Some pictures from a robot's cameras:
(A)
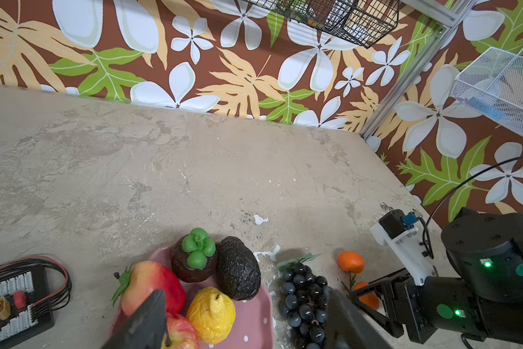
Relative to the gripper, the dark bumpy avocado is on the left.
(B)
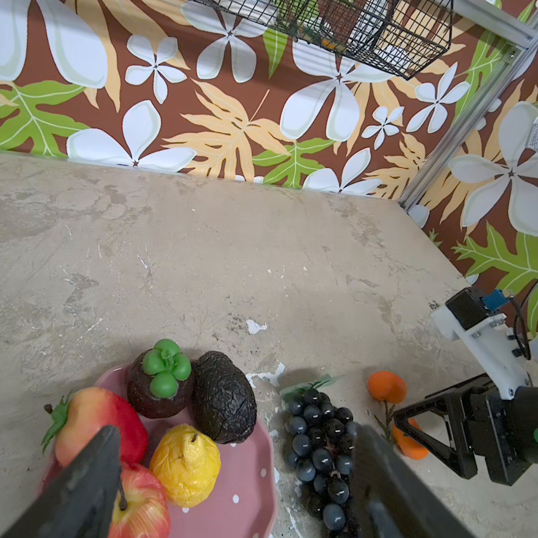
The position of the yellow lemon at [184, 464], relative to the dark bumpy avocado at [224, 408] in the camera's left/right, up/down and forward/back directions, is 0.029 m to the left, 0.024 m down and 0.038 m back.
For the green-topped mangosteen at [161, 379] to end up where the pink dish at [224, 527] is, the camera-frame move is 0.054 m to the right, 0.115 m down and 0.005 m back.
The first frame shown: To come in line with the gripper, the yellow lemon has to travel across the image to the right.
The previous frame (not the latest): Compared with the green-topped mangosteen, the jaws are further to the right in the image.
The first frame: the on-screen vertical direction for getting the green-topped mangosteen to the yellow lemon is down
